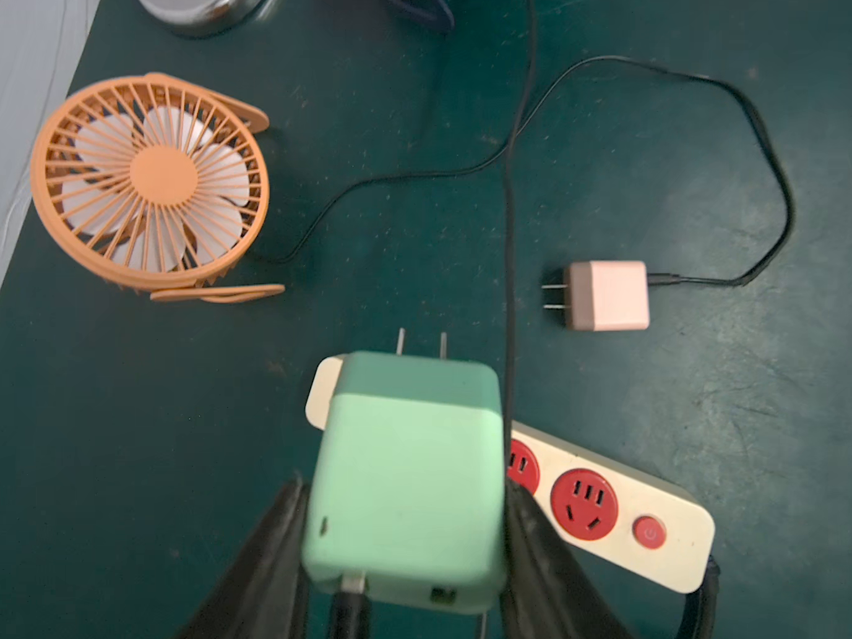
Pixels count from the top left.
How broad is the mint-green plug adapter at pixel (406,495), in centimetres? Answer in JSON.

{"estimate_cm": 3.8}

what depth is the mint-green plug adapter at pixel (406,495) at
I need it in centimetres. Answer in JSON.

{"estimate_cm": 8.2}

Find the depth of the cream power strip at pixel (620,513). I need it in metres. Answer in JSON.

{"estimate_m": 0.236}

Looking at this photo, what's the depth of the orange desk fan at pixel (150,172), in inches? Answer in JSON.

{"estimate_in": 10.0}

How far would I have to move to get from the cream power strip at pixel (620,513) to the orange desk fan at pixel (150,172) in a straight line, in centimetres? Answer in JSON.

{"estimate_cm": 33.4}

